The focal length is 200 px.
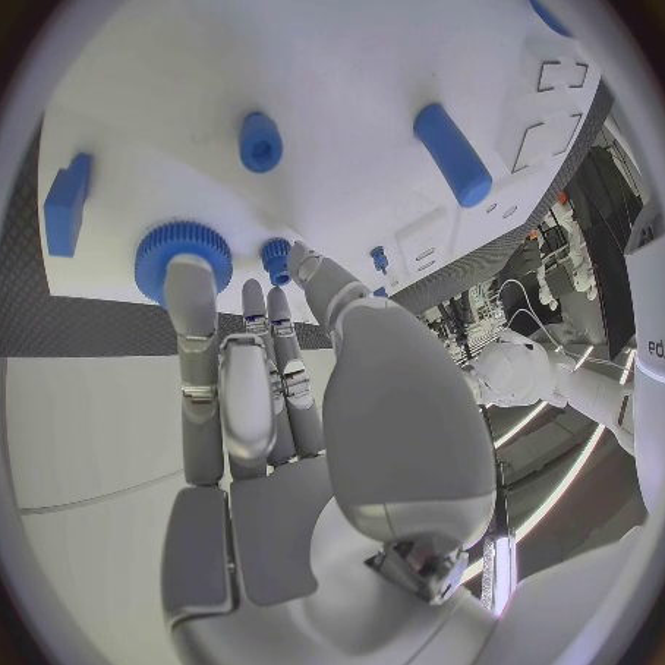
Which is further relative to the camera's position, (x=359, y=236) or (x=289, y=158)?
(x=359, y=236)

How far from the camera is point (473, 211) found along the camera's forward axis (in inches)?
6.18

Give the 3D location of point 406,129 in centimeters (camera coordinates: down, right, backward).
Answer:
(-7.3, 3.3, -6.8)

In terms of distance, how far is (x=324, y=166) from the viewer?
3.19 inches

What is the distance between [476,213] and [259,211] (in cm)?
20.5

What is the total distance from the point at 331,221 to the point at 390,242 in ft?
0.26

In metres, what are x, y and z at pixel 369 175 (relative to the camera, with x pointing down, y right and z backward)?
(-0.068, 0.020, -0.094)

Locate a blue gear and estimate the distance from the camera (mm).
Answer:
(158, 259), 76 mm

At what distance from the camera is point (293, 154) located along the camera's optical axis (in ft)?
0.23

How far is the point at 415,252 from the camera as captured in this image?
0.20 meters

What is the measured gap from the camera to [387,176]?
97mm

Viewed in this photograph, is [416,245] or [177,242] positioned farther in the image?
[416,245]

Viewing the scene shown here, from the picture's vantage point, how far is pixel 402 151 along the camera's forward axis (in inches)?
3.16

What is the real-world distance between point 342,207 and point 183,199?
89 mm

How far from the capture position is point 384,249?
7.46 inches

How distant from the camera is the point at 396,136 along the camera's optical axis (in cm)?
7.2

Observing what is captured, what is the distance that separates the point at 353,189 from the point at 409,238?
9.1 centimetres

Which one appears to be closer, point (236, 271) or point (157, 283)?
point (157, 283)
